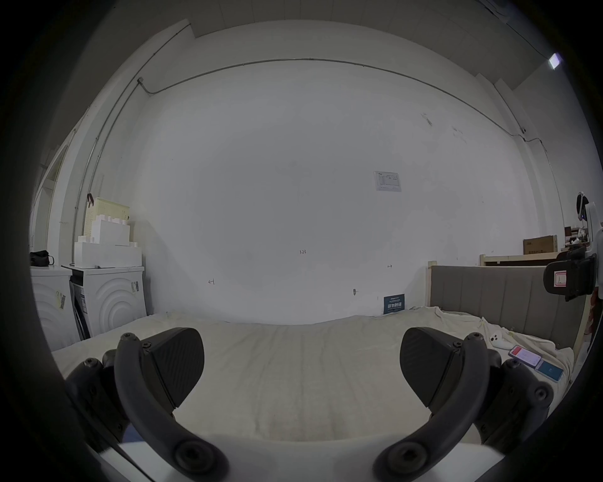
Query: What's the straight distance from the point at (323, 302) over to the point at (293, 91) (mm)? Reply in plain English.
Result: Close to 1811 millimeters.
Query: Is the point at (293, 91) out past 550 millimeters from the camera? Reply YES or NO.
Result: YES
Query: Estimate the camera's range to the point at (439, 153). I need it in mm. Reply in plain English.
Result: About 1268 millimeters from the camera.
